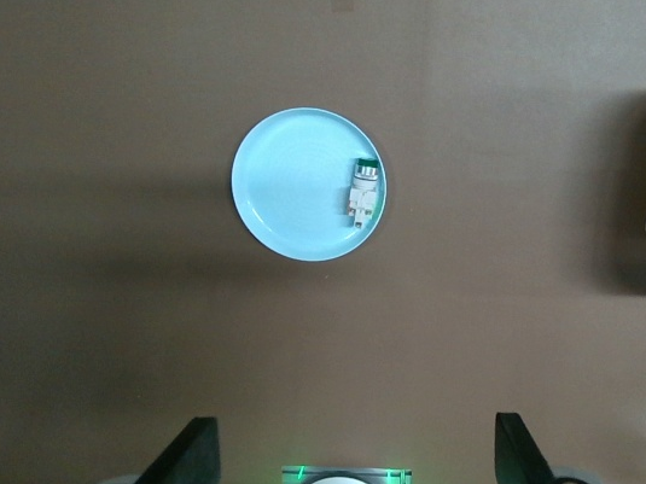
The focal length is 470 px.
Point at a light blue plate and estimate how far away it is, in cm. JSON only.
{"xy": [292, 168], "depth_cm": 56.6}
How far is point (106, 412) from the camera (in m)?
0.681
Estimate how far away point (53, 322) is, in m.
0.637
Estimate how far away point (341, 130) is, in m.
0.551
